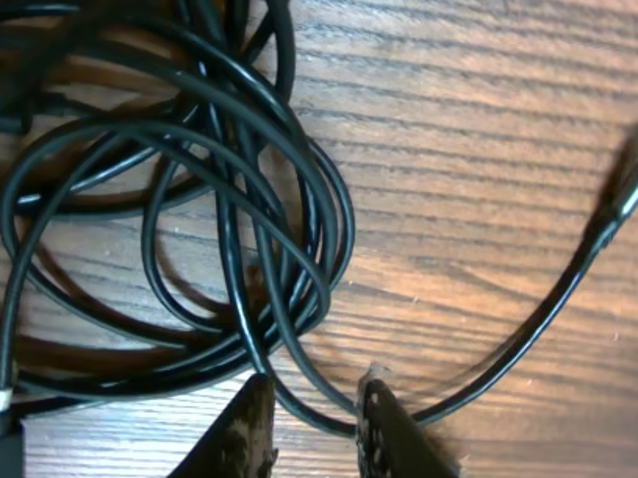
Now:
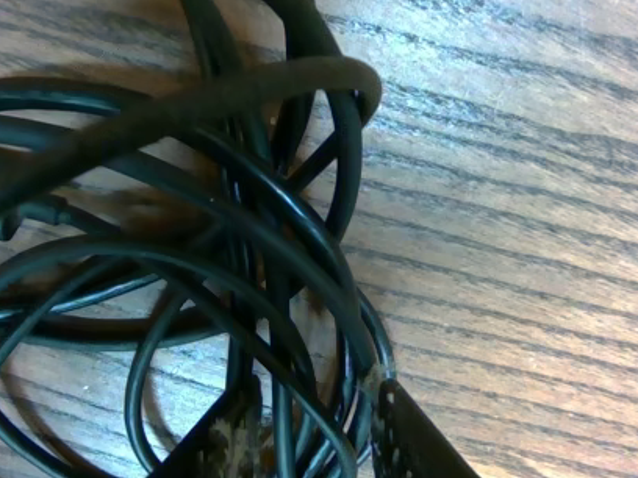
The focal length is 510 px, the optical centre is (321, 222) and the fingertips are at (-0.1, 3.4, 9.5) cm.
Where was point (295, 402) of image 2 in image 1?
[274, 240]
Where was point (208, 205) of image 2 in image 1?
[183, 83]
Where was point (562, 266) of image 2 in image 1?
[476, 106]
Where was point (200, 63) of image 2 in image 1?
out of view
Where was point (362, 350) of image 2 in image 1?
[322, 188]
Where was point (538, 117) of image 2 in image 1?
out of view
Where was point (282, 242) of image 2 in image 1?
[246, 106]
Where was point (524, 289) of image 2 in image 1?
[448, 129]
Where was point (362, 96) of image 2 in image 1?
out of view
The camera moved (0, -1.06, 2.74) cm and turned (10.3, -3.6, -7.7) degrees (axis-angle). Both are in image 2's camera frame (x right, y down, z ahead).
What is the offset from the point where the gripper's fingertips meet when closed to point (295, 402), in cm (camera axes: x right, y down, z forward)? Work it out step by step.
Match in image 1: (274, 240)
Lens distortion: small
With the camera's turn undone = (274, 240) rotated by (-10.3, 3.6, 7.7) degrees = (297, 328)
Disparity in y = 328 - 402 = -74 px
Pixels from centre = 328 - 222 = 106 px
Depth = (focal length × move down - pixels from centre × move ahead) / disparity = (510 × (-1.06) - 106 × 2.74) / (-74) = (-540.6 - 290.44) / (-74) = -831.04 / (-74) = 11.2 cm
Right of the camera = (x - centre x) × depth / focal length = (295 - 321) × 11.2 / 510 = -0.6 cm
Down from the camera = (y - centre y) × depth / focal length = (402 - 222) × 11.2 / 510 = 4.0 cm
From the fingertips = (right, down, depth) - fingertips = (-0.6, 4.0, 11.2) - (-0.1, 3.4, 9.5) = (-0.5, 0.6, 1.7) cm
Between the fingers? maybe
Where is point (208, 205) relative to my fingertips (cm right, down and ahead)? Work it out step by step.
Match in image 1: (183, 83)
Lens distortion: small
With the camera's turn undone = (183, 83) rotated by (-10.3, 3.6, 7.7) degrees = (234, 165)
Disparity in y = 165 - 205 = -40 px
Pixels from centre = 165 - 222 = -57 px
Depth = (focal length × move down - pixels from centre × move ahead) / disparity = (510 × (-1.06) - (-57) × 2.74) / (-40) = (-540.6 - (-156.18)) / (-40) = -384.42 / (-40) = 9.6 cm
Right of the camera = (x - centre x) × depth / focal length = (208 - 321) × 9.6 / 510 = -2.1 cm
Down from the camera = (y - centre y) × depth / focal length = (205 - 222) × 9.6 / 510 = -0.3 cm
From the fingertips = (right, down, depth) - fingertips = (-2.1, -0.3, 9.6) - (-0.1, 3.4, 9.5) = (-2.0, -3.7, 0.1) cm
Between the fingers? no
